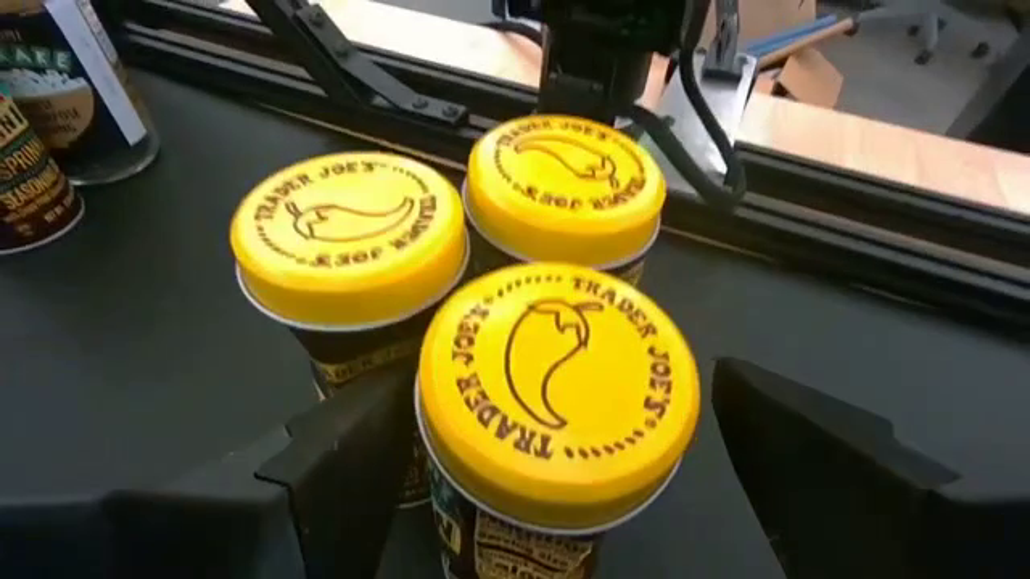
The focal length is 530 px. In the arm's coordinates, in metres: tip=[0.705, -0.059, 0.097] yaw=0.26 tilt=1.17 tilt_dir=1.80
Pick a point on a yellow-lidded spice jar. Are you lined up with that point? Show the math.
Yellow-lidded spice jar: at (564, 182)
Going straight down, the gripper lands at: (568, 380)
Error right in the picture ≈ -0.001 m
Error up in the picture ≈ 0.042 m
Picture right, in the arm's axes = (cos(yaw), sin(yaw)) = (cos(0.26), sin(0.26)) = (0.966, 0.257)
Picture up, in the arm's axes = (-sin(yaw), cos(yaw)) = (-0.257, 0.966)
Move = error right × picture right + error up × picture up = -0.001 × (0.966, 0.257) + 0.042 × (-0.257, 0.966) = (-0.012, 0.040) m
Goal = tip + move = (0.705, -0.059) + (-0.012, 0.040) = (0.693, -0.019) m
Length of the move = √((-0.012)² + 0.040²) = 0.042 m
Lined up (within 0.02 m)? 0.042 ≥ 0.02, so no
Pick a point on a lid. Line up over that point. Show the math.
Lid: at (559, 394)
Going straight down, the gripper lands at: (568, 380)
Error right in the picture ≈ -0.006 m
Error up in the picture ≈ -0.017 m
Picture right, in the arm's axes = (cos(yaw), sin(yaw)) = (cos(0.26), sin(0.26)) = (0.966, 0.257)
Picture up, in the arm's axes = (-sin(yaw), cos(yaw)) = (-0.257, 0.966)
Move = error right × picture right + error up × picture up = -0.006 × (0.966, 0.257) + (-0.017) × (-0.257, 0.966) = (-0.001, -0.018) m
Goal = tip + move = (0.705, -0.059) + (-0.001, -0.018) = (0.704, -0.077) m
Length of the move = √((-0.001)² + (-0.018)²) = 0.018 m
Lined up before moving (within 0.02 m)? 0.018 < 0.02, so yes
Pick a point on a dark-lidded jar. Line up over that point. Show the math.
Dark-lidded jar: at (61, 71)
Going straight down, the gripper lands at: (568, 380)
Error right in the picture ≈ -0.218 m
Error up in the picture ≈ 0.174 m
Picture right, in the arm's axes = (cos(yaw), sin(yaw)) = (cos(0.26), sin(0.26)) = (0.966, 0.257)
Picture up, in the arm's axes = (-sin(yaw), cos(yaw)) = (-0.257, 0.966)
Move = error right × picture right + error up × picture up = -0.218 × (0.966, 0.257) + 0.174 × (-0.257, 0.966) = (-0.255, 0.112) m
Goal = tip + move = (0.705, -0.059) + (-0.255, 0.112) = (0.450, 0.053) m
Length of the move = √((-0.255)² + 0.112²) = 0.279 m
Lined up before moving (within 0.02 m)? 0.279 ≥ 0.02, so no
